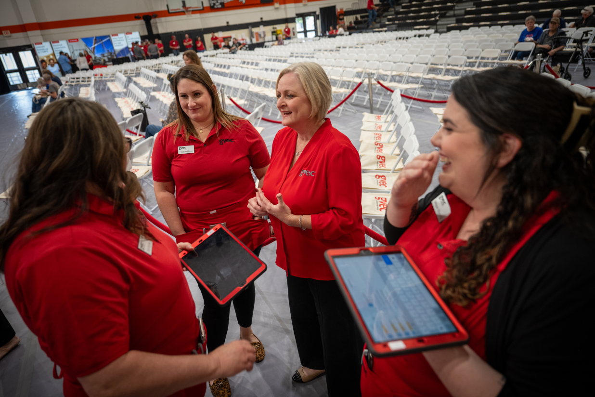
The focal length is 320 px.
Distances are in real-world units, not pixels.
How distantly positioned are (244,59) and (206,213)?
15876 mm

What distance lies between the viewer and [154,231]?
1154 millimetres

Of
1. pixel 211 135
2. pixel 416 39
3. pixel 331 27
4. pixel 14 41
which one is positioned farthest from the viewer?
pixel 331 27

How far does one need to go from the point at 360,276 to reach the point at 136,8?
1214 inches

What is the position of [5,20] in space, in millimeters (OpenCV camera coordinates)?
(-18277, -11117, 19906)

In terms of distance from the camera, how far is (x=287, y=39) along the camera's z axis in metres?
26.6

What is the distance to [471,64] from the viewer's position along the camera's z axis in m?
10.3

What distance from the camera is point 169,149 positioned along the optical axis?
1.92m

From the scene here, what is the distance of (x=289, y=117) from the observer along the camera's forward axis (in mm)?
1655

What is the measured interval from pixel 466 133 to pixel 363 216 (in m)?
2.31

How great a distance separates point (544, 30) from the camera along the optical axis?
8.22m

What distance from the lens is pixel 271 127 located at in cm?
786

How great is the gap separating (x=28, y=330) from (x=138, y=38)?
2808 cm

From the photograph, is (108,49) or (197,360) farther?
(108,49)

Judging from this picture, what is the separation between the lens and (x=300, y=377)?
207cm

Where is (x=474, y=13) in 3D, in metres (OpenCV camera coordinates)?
(8.67, -9.04, 15.56)

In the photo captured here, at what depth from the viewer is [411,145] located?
343 cm

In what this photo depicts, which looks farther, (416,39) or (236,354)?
(416,39)

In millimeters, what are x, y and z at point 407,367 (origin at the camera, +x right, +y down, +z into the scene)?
(353, 541, 1019)

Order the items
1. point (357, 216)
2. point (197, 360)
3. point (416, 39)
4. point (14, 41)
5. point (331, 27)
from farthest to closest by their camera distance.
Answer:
point (331, 27) > point (14, 41) > point (416, 39) > point (357, 216) > point (197, 360)

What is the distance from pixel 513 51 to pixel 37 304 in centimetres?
1090

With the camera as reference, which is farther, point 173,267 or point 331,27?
point 331,27

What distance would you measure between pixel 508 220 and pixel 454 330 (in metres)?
0.31
